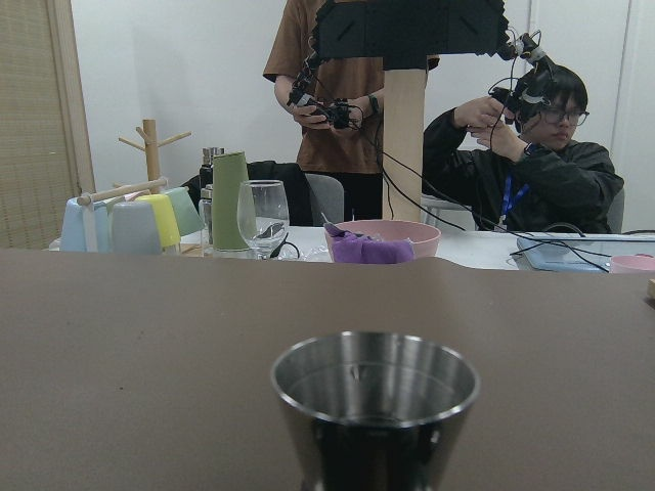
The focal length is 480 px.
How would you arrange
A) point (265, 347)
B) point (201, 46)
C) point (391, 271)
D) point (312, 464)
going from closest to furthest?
point (312, 464)
point (265, 347)
point (391, 271)
point (201, 46)

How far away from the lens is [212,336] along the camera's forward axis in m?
0.40

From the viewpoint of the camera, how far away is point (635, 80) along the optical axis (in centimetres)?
219.5

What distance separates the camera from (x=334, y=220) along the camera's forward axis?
1.44 metres

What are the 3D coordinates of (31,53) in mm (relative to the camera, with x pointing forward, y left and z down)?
(1628, 1022, -670)

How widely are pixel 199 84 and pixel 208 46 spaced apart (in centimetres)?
19.5

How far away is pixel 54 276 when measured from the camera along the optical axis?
1.846 ft

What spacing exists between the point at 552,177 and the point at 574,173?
5.5cm

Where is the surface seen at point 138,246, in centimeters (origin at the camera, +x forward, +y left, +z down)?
(72.4, 28.8, -0.3)

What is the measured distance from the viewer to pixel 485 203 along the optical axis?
146.0 cm

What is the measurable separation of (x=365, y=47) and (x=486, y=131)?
0.38 m

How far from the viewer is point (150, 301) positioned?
0.48m

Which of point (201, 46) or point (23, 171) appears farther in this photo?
point (201, 46)

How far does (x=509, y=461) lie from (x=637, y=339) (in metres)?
0.21

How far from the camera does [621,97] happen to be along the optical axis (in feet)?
7.29

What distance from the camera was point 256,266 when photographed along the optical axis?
59.3cm

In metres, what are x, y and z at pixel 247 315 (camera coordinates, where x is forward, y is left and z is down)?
(0.442, 0.075, 0.063)

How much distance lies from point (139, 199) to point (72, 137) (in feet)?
4.16

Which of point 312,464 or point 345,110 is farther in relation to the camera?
point 345,110

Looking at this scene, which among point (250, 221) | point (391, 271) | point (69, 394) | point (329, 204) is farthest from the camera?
point (329, 204)

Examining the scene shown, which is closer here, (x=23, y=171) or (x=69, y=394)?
(x=69, y=394)

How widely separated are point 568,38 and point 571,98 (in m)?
1.11

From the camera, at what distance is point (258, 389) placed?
0.32 meters
